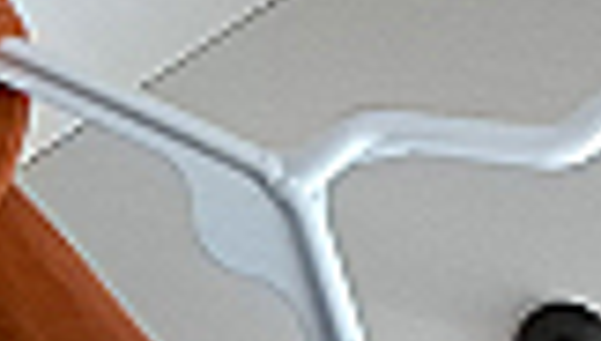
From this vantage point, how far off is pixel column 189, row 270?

roughly 14.2 inches

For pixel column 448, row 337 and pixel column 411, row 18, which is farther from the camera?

pixel column 411, row 18

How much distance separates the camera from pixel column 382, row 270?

roughly 14.1 inches

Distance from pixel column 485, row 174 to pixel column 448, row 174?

roughly 0.8 inches

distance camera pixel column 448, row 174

roughly 14.8 inches

